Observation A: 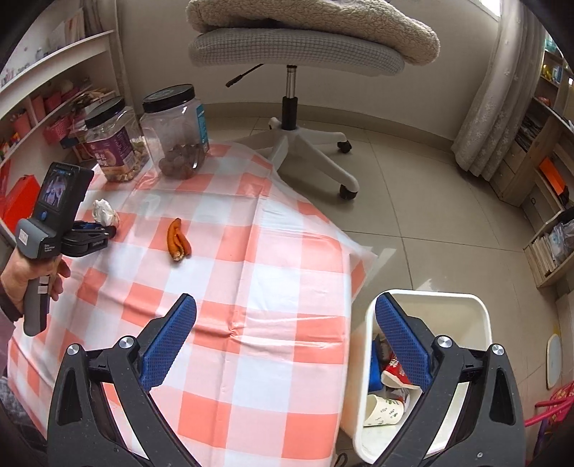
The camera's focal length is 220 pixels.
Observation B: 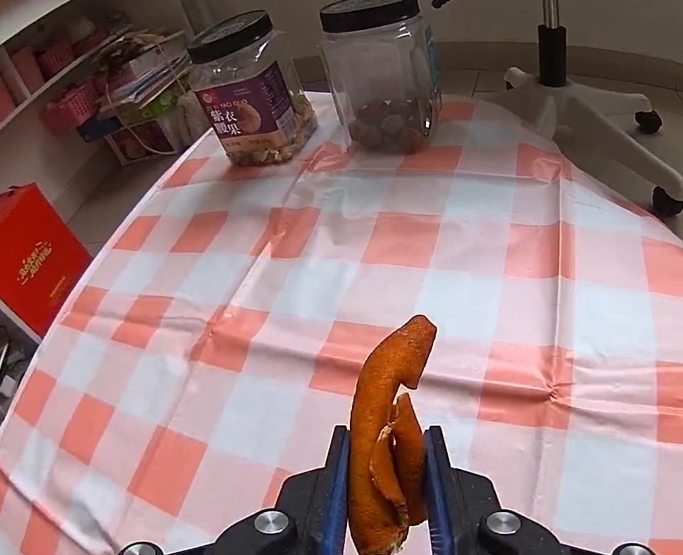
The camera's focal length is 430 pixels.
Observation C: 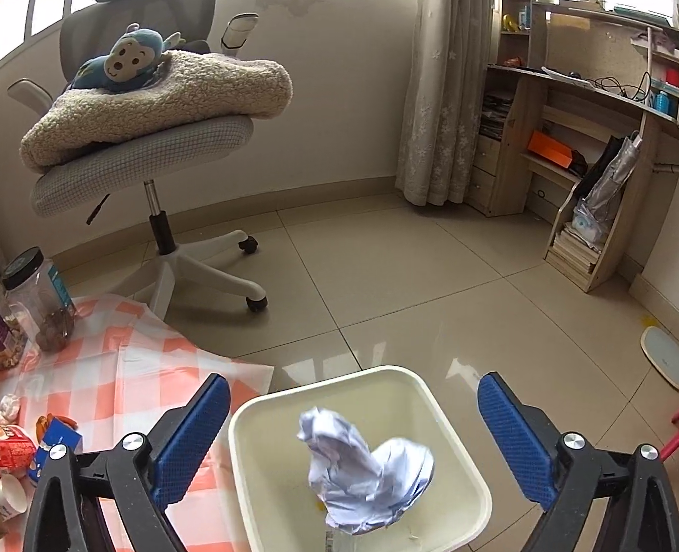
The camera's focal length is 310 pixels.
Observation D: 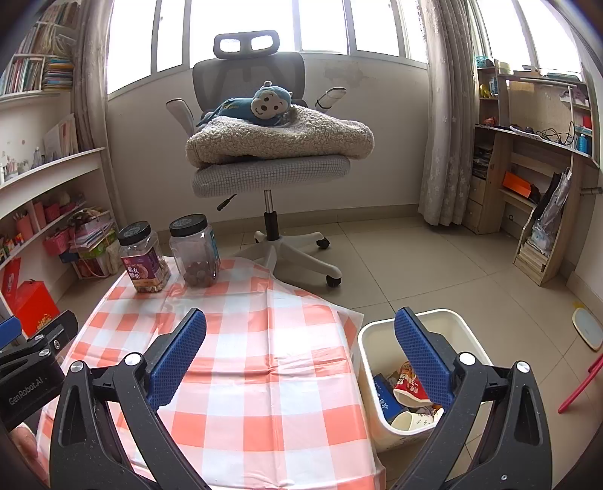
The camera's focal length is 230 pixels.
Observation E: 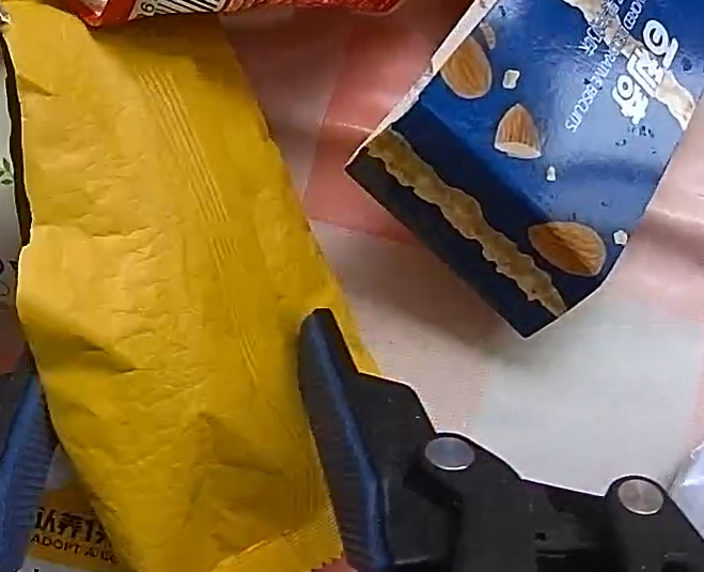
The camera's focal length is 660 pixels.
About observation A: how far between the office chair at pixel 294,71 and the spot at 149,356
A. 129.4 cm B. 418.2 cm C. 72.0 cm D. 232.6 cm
C
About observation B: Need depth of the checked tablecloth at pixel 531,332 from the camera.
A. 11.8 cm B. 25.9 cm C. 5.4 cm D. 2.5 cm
B
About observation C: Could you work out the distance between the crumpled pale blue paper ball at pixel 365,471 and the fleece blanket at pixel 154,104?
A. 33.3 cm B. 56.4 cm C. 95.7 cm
B
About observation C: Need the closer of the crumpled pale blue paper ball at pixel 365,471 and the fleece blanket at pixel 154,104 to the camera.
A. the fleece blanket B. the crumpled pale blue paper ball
B
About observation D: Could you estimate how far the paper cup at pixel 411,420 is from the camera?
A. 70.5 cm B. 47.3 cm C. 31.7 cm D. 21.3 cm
C
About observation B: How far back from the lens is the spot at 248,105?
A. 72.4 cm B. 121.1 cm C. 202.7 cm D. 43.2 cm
D
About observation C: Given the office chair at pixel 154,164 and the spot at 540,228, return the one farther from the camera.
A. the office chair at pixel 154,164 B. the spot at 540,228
B
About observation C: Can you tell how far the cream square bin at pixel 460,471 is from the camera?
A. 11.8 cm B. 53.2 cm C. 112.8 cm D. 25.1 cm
D
